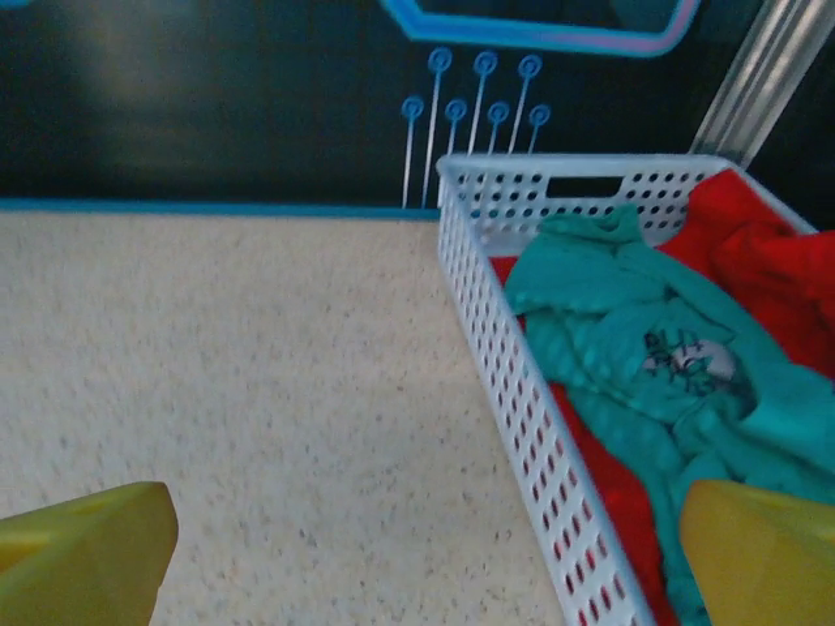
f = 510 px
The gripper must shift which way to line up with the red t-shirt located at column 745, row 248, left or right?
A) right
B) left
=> A) right
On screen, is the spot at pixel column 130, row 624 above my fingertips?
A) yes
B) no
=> B) no
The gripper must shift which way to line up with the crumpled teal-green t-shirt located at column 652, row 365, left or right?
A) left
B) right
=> B) right
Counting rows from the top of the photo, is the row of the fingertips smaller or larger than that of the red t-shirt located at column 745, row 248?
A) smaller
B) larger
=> B) larger
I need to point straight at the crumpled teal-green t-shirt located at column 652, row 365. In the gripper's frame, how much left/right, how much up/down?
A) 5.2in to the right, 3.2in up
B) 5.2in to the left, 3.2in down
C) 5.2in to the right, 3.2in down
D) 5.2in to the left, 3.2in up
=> C) 5.2in to the right, 3.2in down
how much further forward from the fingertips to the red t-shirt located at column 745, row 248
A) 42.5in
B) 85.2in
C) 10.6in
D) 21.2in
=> C) 10.6in
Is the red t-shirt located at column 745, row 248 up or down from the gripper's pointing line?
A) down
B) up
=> A) down
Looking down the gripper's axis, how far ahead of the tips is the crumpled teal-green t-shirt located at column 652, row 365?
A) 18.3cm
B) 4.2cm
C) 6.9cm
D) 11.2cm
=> A) 18.3cm
